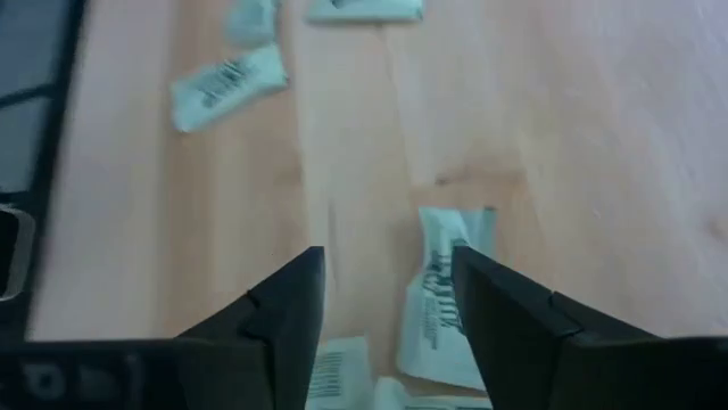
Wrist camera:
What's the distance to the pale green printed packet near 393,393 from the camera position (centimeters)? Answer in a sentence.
The z-distance from the camera to the pale green printed packet near 393,393 is 12.4 centimeters.

